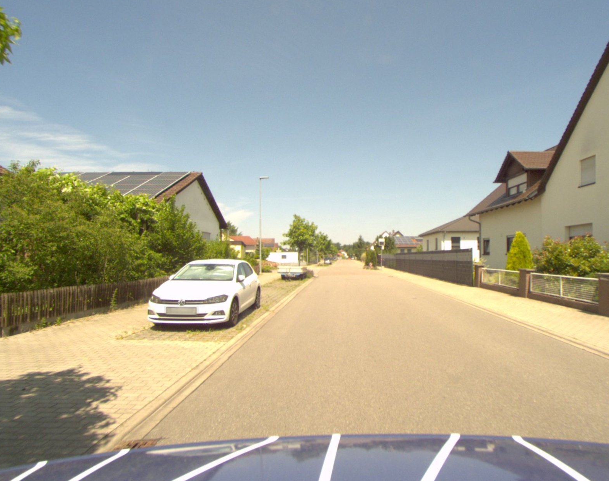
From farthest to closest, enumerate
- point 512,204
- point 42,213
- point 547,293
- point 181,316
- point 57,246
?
point 512,204 > point 547,293 > point 57,246 > point 42,213 > point 181,316

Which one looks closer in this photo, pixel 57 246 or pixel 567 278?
pixel 57 246

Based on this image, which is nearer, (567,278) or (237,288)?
(237,288)

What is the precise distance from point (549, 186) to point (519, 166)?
3.20 meters

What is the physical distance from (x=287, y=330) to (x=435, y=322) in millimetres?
3459

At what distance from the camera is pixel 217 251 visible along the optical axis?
21.4 metres

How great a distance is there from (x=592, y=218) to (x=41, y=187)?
17.7 meters

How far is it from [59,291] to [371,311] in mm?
8000

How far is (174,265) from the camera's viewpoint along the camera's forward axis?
1551 centimetres

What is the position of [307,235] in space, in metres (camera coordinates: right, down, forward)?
(0.38, -0.32, 25.88)

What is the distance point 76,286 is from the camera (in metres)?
9.48

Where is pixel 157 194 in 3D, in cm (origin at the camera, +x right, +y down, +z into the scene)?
(-751, -234, 1933)

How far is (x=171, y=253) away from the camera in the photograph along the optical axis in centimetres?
1538

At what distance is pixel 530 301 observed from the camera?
34.9ft

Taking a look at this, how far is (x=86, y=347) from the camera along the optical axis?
21.9 ft

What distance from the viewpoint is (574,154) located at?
13.8 metres

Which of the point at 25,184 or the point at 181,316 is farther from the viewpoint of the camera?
the point at 25,184

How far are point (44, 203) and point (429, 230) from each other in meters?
39.8

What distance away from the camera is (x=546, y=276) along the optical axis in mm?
10702

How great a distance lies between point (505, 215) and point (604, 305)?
12956mm

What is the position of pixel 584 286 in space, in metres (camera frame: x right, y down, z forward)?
(8.67, 1.42, 10.01)

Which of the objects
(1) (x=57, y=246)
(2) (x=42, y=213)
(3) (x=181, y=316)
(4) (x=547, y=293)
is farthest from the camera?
(4) (x=547, y=293)

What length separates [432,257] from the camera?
75.5 ft
